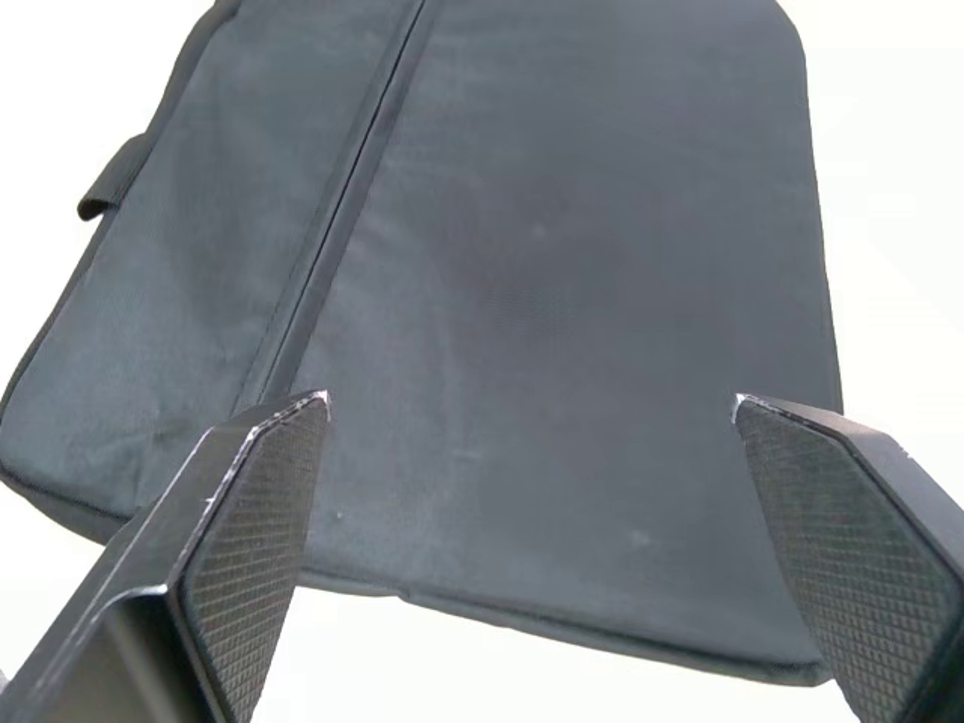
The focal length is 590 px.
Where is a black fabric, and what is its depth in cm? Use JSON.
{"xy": [520, 226], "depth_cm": 25.4}
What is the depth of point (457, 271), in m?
0.24
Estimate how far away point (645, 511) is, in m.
0.20
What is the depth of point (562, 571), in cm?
18.5
